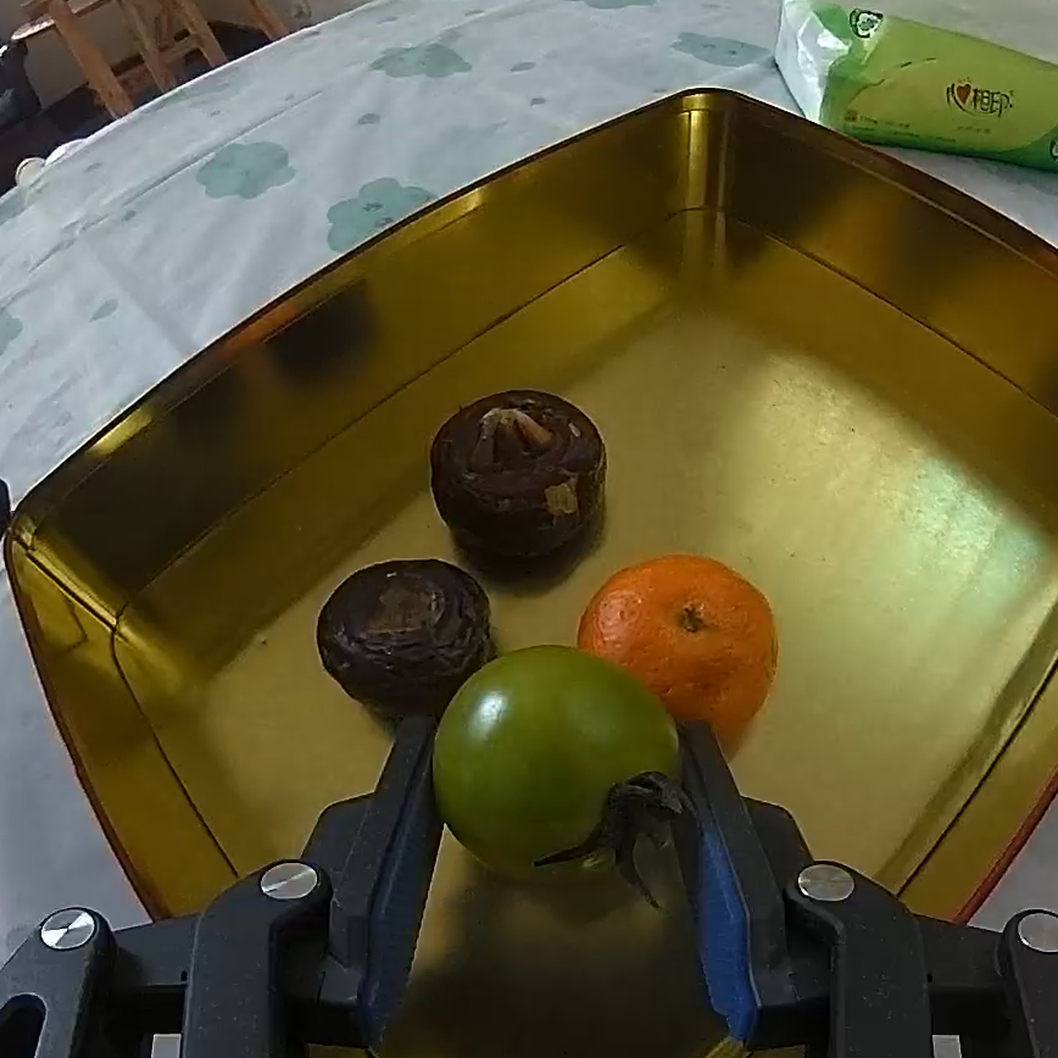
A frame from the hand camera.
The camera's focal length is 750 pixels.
In this image, would the gold tin tray @ 917,305 be right or left of the orange @ 679,628? Answer: right
If the robot picked up the gold tin tray @ 917,305, which horizontal direction would it need to carry it to reach the green tomato @ 551,756? Answer: left
Thinking about the green tissue pack, would the orange @ 679,628 need to go farther away from the camera or closer to the camera to end up in the same spot? Answer: farther
If a person carried the gold tin tray @ 917,305 to the orange @ 679,628, would they be moving it farther from the camera or closer to the camera? Answer: closer
If the robot picked up the green tomato @ 551,756, would it need to carry it left or right to reach the green tissue pack? Answer: right
Quick one: the green tomato @ 551,756 narrower than 0.071 m? Write 1 for yes and 0 for no. Answer: 1
